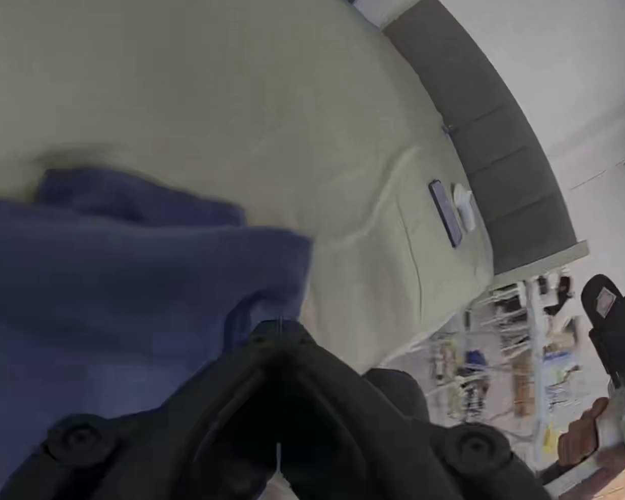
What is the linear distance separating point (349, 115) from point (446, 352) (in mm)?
1891

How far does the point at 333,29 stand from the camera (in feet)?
1.82

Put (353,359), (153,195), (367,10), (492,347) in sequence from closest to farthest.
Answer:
1. (153,195)
2. (353,359)
3. (367,10)
4. (492,347)

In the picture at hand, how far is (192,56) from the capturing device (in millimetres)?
230

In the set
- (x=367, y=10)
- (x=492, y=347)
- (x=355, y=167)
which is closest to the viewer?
(x=355, y=167)

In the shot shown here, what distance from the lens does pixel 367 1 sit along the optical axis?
92.1 cm

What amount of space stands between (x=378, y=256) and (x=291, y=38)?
1.249 ft

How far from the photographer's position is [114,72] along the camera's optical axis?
0.541 feet

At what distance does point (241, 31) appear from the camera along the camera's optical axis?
0.30 metres

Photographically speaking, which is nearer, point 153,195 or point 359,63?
point 153,195

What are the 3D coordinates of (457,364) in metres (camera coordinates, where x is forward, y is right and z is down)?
(1.900, 1.077, 0.876)

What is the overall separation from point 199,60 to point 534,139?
3.076 ft

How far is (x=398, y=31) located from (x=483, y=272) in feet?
3.33

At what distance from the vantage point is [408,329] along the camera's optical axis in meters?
0.40

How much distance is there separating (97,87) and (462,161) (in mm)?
965

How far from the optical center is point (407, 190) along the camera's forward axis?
1.688 feet

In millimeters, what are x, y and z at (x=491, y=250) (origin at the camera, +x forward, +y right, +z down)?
(794, 558, 21)

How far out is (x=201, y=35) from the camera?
0.810 ft

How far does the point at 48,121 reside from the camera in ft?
0.41

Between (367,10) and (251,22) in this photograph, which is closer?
(251,22)

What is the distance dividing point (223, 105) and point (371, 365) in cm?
33.1

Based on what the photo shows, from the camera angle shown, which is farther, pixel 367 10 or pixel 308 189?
pixel 367 10

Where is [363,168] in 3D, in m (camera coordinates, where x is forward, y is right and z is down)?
(0.413, 0.078, -0.119)
